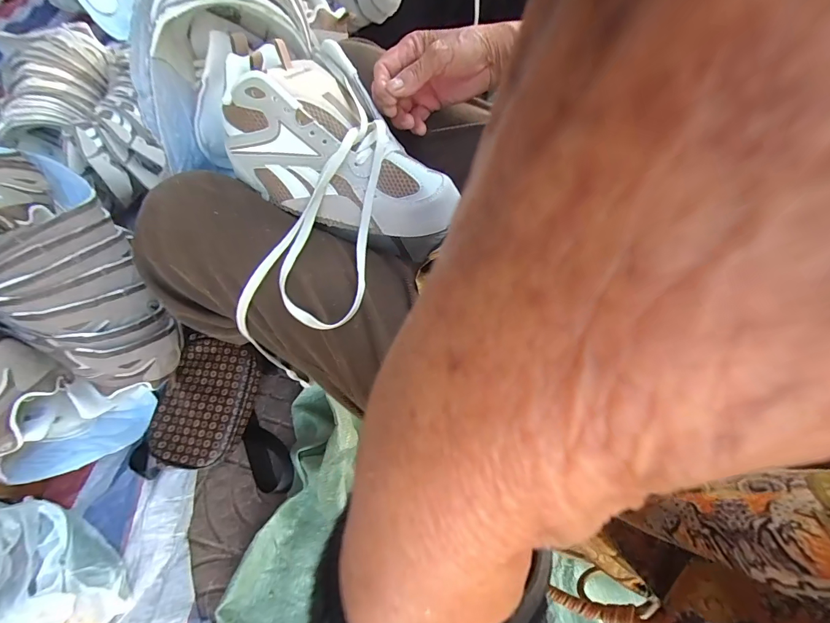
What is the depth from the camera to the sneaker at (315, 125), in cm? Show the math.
Edges: (264, 47), (422, 237)
Actual span parallel to the image plane: about 22.4 cm
Span in the image = sqrt((422 - 264)^2 + (237 - 47)^2) = 247 px
Focal length: about 390 px
Depth = focal length * actual span / span in the image = 390 * 22.4 / 247 = 35.4 cm
